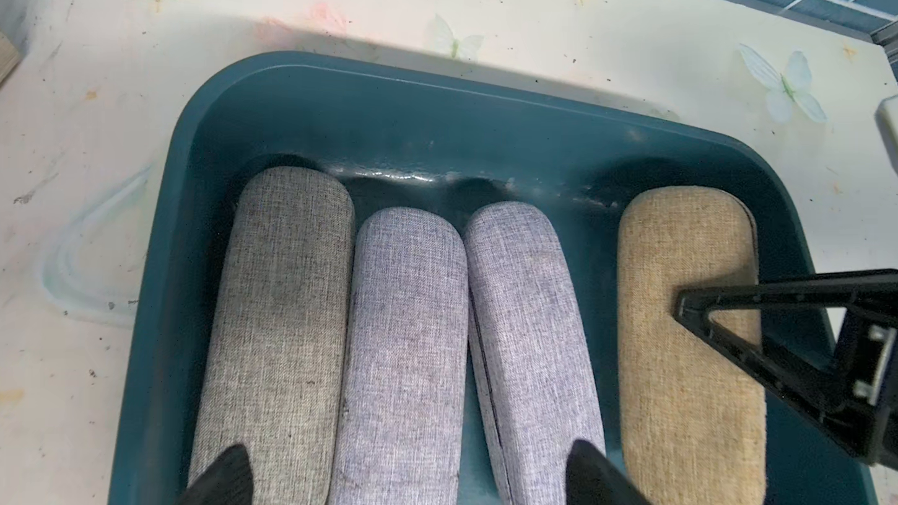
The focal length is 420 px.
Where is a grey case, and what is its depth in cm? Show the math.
Location: (531, 362)
Endpoints: (476, 381), (589, 359)
Size in pixels = √((589 − 476)² + (381 − 359)²) = 115 px
Physical size ≈ 6.2 cm
Distance from the camera = focal length × physical size ÷ size in pixels = 420 × 6.2 ÷ 115 = 22.6 cm
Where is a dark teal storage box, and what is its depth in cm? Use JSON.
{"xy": [444, 145], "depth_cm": 24.4}
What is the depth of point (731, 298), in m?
0.191
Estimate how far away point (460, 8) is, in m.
0.316
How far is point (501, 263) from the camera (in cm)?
21.9
